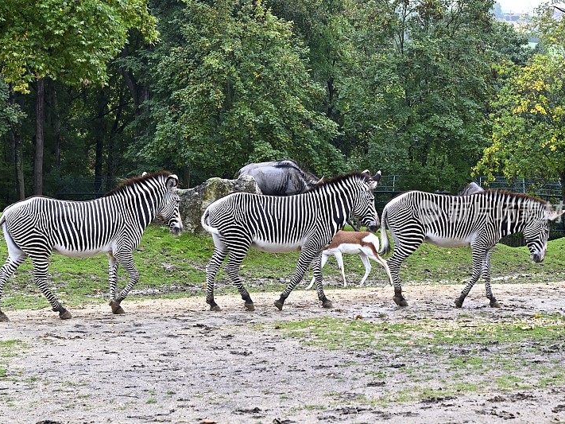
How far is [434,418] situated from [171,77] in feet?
106

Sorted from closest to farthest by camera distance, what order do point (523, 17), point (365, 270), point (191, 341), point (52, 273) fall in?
point (191, 341), point (52, 273), point (365, 270), point (523, 17)

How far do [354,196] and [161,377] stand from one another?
7907mm

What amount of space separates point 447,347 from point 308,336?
2.01m

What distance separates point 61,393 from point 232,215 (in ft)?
24.6

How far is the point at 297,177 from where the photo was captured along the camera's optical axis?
2400cm

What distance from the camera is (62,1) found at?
24.7 metres

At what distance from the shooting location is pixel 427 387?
28.2ft

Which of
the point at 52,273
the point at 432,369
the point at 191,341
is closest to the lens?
the point at 432,369

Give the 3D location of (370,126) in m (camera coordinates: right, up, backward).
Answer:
(4.30, 4.15, -43.28)

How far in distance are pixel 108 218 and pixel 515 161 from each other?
26056mm

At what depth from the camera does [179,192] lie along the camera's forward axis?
79.9ft

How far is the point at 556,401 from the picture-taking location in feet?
25.8

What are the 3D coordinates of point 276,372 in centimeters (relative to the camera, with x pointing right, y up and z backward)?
(-6, -175, -966)

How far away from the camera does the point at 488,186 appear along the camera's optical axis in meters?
41.8

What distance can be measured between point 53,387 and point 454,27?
34.8 metres

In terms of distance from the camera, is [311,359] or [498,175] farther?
[498,175]

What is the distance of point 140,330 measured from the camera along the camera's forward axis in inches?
509

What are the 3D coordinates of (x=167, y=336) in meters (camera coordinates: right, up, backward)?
(-1.61, -1.74, -12.37)

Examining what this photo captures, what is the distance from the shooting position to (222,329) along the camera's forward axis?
13.2m

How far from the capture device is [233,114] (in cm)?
3521

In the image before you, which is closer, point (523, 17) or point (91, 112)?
point (91, 112)

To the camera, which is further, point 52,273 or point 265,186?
point 265,186
